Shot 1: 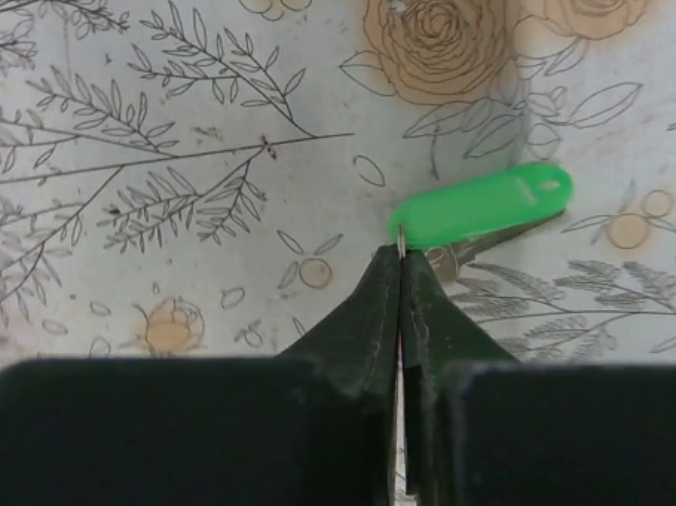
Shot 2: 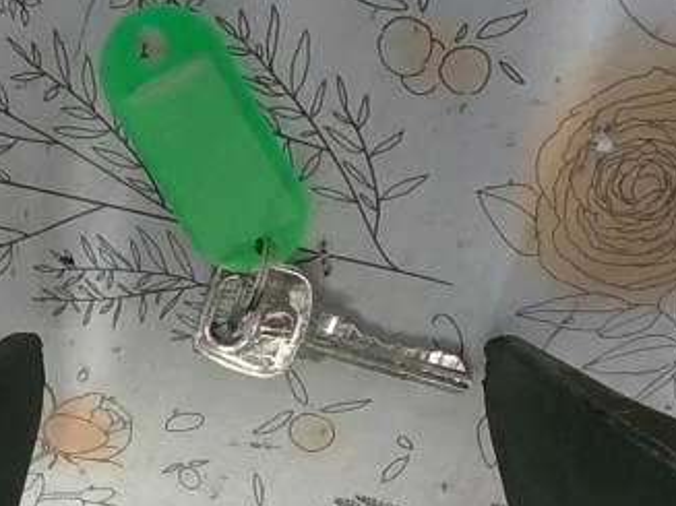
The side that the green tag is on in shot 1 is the right.
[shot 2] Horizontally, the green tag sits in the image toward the left.
